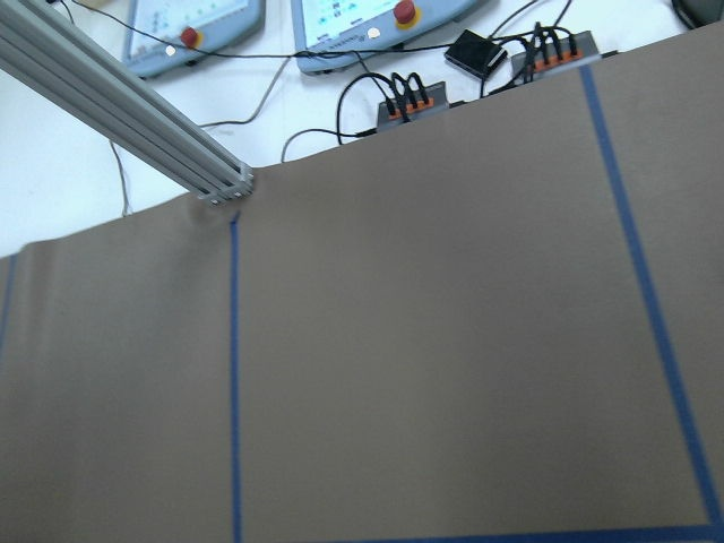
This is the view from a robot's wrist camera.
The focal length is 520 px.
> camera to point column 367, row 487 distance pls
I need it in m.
~0.456 m
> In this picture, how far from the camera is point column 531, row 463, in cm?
~40.9 cm
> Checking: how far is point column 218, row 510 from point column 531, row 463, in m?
~0.300 m
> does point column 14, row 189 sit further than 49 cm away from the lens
Yes
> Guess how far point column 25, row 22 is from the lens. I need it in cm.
~37.2 cm
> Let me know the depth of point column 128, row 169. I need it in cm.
~89.1 cm
